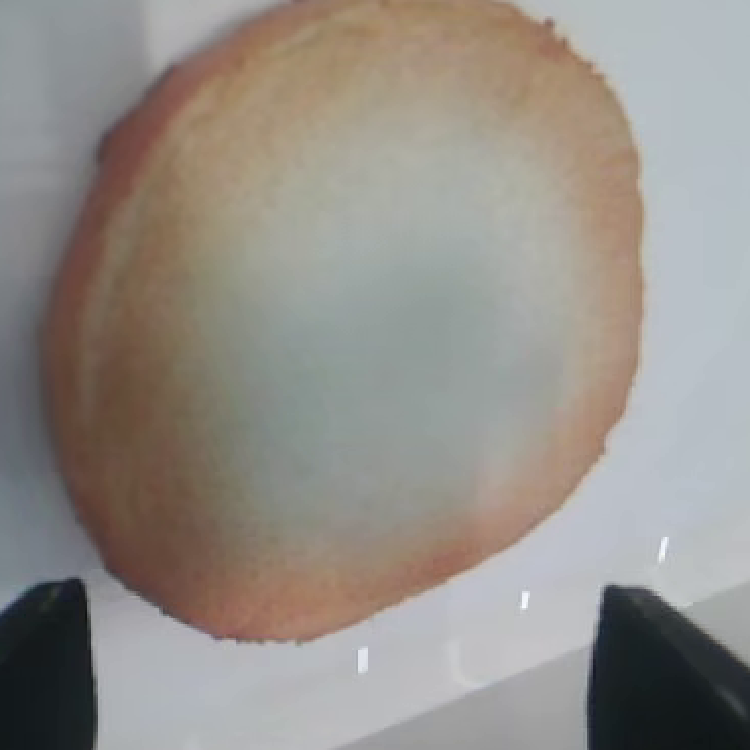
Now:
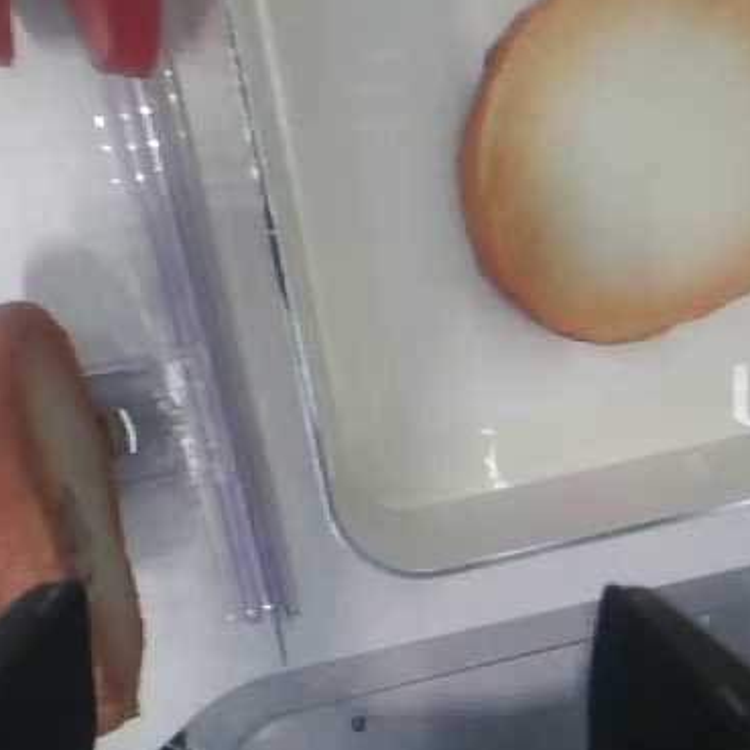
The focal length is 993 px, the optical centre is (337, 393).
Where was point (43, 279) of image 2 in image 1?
out of view
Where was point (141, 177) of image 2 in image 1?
out of view
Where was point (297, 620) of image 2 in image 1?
out of view
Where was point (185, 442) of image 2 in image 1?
out of view
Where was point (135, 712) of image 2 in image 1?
out of view
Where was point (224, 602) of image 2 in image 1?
out of view
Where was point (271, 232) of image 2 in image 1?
out of view
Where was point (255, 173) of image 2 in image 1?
out of view
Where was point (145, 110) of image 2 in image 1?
out of view
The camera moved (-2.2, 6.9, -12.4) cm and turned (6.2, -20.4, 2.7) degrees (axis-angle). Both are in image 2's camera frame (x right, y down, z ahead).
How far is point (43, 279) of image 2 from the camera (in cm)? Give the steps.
Same point in image 1: out of view, so can't triangulate
Depth by eye ≈ 25.9 cm
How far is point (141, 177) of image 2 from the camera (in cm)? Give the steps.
Same point in image 1: out of view, so can't triangulate
Depth by eye ≈ 25.5 cm
